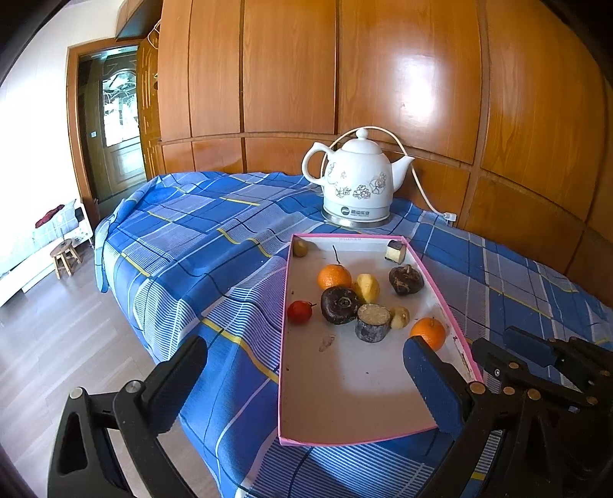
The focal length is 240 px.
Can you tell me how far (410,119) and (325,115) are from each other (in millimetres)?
245

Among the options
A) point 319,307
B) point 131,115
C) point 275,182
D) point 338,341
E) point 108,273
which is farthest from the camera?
point 131,115

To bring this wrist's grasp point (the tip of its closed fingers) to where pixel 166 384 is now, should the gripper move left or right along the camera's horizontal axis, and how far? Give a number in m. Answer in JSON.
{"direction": "left", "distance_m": 0.050}

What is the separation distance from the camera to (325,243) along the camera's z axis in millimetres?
368

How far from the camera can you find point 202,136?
0.87 metres

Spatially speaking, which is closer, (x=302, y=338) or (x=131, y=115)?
(x=302, y=338)

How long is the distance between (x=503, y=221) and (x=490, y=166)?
14.3cm

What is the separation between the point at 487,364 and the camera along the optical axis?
0.11 meters

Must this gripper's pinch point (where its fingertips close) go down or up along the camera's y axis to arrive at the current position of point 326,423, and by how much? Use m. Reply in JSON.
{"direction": "down", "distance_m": 0.097}

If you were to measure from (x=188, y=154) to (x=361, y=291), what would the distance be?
113.4 centimetres

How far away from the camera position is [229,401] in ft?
0.57

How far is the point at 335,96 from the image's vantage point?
52.0cm

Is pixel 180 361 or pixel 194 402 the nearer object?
pixel 180 361

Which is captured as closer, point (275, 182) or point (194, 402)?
point (194, 402)

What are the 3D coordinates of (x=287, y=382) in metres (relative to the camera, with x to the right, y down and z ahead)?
(-0.016, 0.107, 0.199)

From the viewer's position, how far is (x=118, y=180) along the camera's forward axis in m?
2.85

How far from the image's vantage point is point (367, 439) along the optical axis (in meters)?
0.15

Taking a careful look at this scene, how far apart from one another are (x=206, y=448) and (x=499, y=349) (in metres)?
0.24

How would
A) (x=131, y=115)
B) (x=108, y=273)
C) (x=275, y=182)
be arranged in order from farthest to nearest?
(x=131, y=115) → (x=275, y=182) → (x=108, y=273)

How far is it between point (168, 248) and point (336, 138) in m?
0.52

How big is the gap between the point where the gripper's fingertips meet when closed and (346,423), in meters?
0.11

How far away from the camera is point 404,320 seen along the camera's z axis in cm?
23.5

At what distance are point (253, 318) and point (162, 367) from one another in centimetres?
17.2

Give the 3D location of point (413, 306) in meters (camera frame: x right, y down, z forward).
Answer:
(0.141, 0.051, 0.279)

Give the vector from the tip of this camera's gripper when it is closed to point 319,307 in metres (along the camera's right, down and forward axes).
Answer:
(0.018, 0.014, 0.150)

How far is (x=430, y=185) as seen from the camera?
1.684 ft

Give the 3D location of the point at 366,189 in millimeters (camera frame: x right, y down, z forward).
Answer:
(116, -146, 415)
